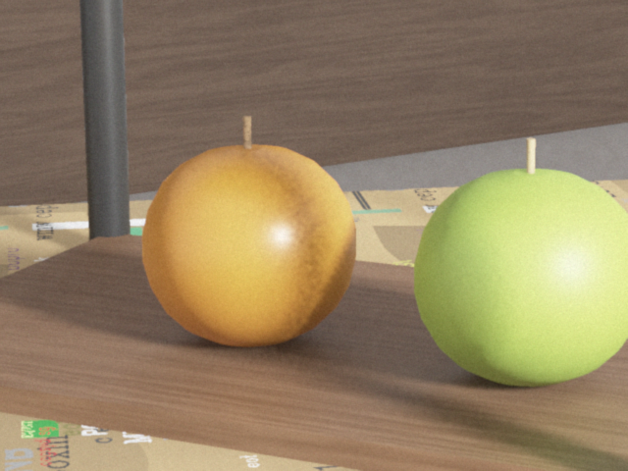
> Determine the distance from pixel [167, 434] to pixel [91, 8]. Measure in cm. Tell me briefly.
Just about 23.4 centimeters.
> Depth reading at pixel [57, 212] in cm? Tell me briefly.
The camera is 89.9 centimeters from pixel [57, 212].
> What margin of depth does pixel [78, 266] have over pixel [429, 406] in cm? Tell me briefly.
16.0 centimeters.
